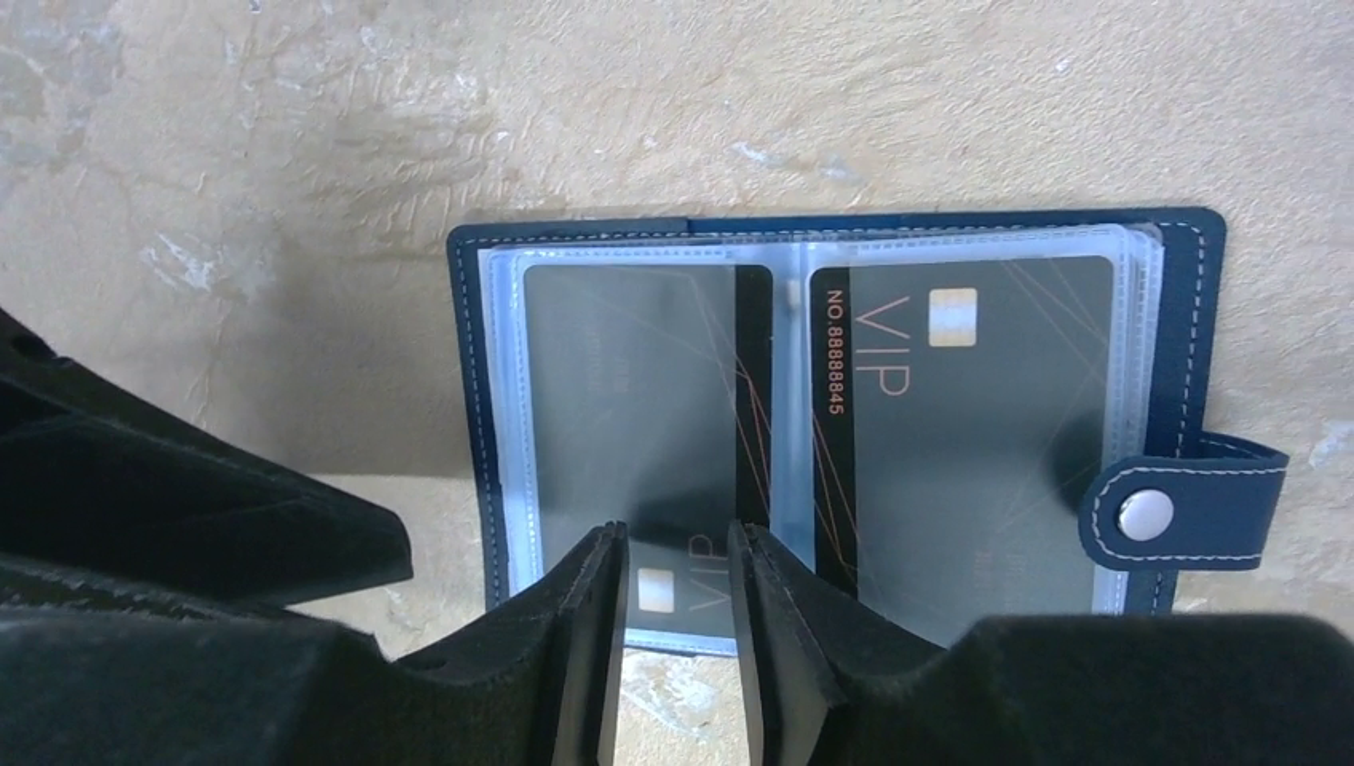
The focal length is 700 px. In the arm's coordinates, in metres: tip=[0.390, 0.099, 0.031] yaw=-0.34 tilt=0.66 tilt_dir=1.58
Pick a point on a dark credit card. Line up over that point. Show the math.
Dark credit card: at (645, 334)
Going straight down, the gripper lands at: (690, 502)
Error right in the picture ≈ -0.009 m
Error up in the picture ≈ 0.038 m
Picture right, in the arm's axes = (cos(yaw), sin(yaw)) = (cos(-0.34), sin(-0.34)) = (0.943, -0.333)
Picture up, in the arm's axes = (-sin(yaw), cos(yaw)) = (0.333, 0.943)
Move = error right × picture right + error up × picture up = -0.009 × (0.943, -0.333) + 0.038 × (0.333, 0.943) = (0.004, 0.039) m
Target = tip + move = (0.390, 0.099) + (0.004, 0.039) = (0.394, 0.138) m
Length of the move = √(0.004² + 0.039²) = 0.039 m
Lined up already (within 0.02 m)? 0.039 ≥ 0.02, so no
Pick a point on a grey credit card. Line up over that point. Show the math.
Grey credit card: at (962, 347)
Going straight down, the gripper lands at: (690, 502)
Error right in the picture ≈ 0.053 m
Error up in the picture ≈ 0.038 m
Picture right, in the arm's axes = (cos(yaw), sin(yaw)) = (cos(-0.34), sin(-0.34)) = (0.943, -0.333)
Picture up, in the arm's axes = (-sin(yaw), cos(yaw)) = (0.333, 0.943)
Move = error right × picture right + error up × picture up = 0.053 × (0.943, -0.333) + 0.038 × (0.333, 0.943) = (0.063, 0.018) m
Target = tip + move = (0.390, 0.099) + (0.063, 0.018) = (0.453, 0.117) m
Length of the move = √(0.063² + 0.018²) = 0.066 m
Lined up already (within 0.02 m)? 0.066 ≥ 0.02, so no
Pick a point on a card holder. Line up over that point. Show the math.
Card holder: at (787, 246)
Going straight down, the gripper lands at: (690, 502)
Error right in the picture ≈ 0.019 m
Error up in the picture ≈ 0.057 m
Picture right, in the arm's axes = (cos(yaw), sin(yaw)) = (cos(-0.34), sin(-0.34)) = (0.943, -0.333)
Picture up, in the arm's axes = (-sin(yaw), cos(yaw)) = (0.333, 0.943)
Move = error right × picture right + error up × picture up = 0.019 × (0.943, -0.333) + 0.057 × (0.333, 0.943) = (0.037, 0.047) m
Target = tip + move = (0.390, 0.099) + (0.037, 0.047) = (0.427, 0.146) m
Length of the move = √(0.037² + 0.047²) = 0.060 m
Lined up already (within 0.02 m)? 0.060 ≥ 0.02, so no
